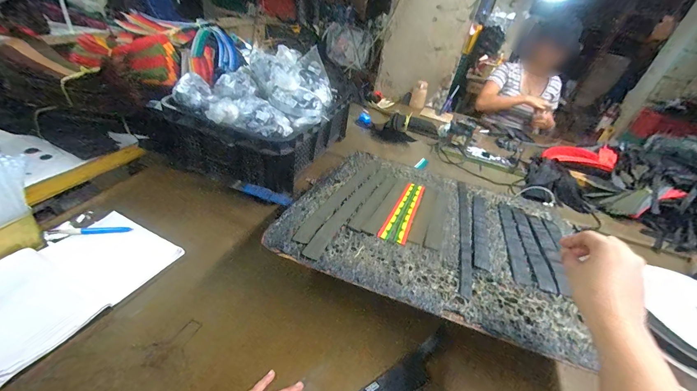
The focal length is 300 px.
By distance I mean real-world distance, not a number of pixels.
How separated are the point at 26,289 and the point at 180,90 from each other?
499mm

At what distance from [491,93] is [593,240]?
62.38 inches

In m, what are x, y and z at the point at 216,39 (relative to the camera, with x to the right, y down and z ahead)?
(-0.432, -0.513, 0.979)

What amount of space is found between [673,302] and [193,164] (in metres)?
1.214

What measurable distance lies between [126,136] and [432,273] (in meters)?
0.919

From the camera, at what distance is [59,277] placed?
559 millimetres

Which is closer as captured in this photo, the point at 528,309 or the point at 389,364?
the point at 528,309

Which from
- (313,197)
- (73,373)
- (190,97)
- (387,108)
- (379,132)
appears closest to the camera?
(73,373)

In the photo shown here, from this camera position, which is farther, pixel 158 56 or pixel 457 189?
pixel 158 56

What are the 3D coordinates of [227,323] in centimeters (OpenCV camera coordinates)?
(-20.8, 22.2, 51.5)

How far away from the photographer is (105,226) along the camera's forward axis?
26.09 inches

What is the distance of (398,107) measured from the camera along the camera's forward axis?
1.799 metres

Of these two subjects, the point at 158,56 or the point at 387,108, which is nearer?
the point at 158,56

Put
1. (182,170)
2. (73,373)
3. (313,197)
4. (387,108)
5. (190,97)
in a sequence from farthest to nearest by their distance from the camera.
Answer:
1. (387,108)
2. (182,170)
3. (190,97)
4. (313,197)
5. (73,373)

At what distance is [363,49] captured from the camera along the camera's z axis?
2.297m

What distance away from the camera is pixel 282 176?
773 mm

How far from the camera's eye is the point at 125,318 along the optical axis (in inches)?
19.57

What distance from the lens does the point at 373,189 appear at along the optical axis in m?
0.701

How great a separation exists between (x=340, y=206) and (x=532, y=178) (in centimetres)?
88.8

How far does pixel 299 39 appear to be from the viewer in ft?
6.984

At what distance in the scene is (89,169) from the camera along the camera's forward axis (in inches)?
29.92

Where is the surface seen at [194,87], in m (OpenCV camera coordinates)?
(-0.381, -0.267, 0.740)

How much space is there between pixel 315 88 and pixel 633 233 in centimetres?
115.0
